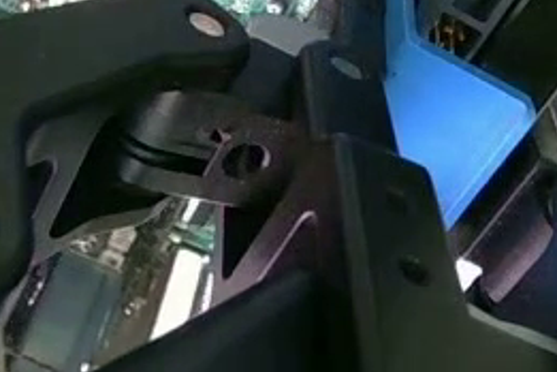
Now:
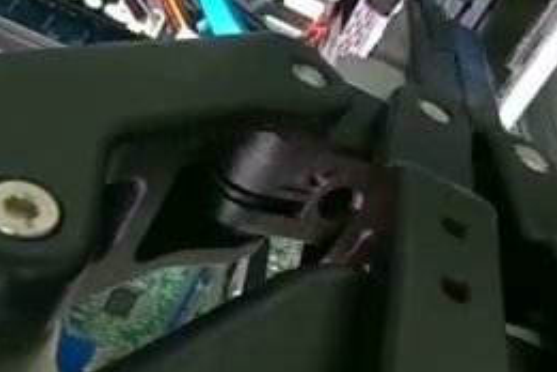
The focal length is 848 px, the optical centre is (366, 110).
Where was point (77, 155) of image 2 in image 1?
on the gripper
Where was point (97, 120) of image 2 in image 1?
on the gripper
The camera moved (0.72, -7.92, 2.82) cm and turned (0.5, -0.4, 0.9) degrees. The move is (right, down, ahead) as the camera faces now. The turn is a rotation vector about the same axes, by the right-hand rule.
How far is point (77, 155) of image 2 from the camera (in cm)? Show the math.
In image 1: it moves with the camera, so can't triangulate
Depth ~ 8.0 cm
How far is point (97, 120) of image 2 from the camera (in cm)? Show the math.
In image 1: it moves with the camera, so can't triangulate
Depth ~ 8.5 cm
